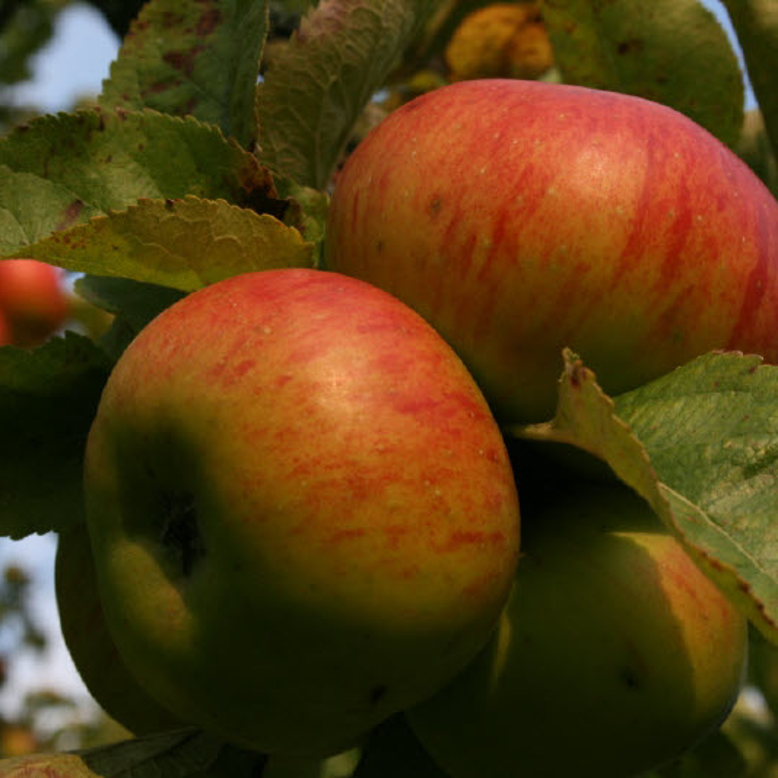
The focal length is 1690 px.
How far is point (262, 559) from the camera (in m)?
0.24
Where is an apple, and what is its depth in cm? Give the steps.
Position in the image: (298, 510)
Opposite edges: (272, 273), (320, 750)
Size in pixels = sqrt((320 - 272)^2 + (750 - 273)^2) = 479 px
Actual size ≈ 7.1 cm
Distance = focal length * actual size / size in pixels = 1690 * 7.1 / 479 = 25.1 cm
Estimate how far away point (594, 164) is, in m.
0.27
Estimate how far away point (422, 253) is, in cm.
27.1
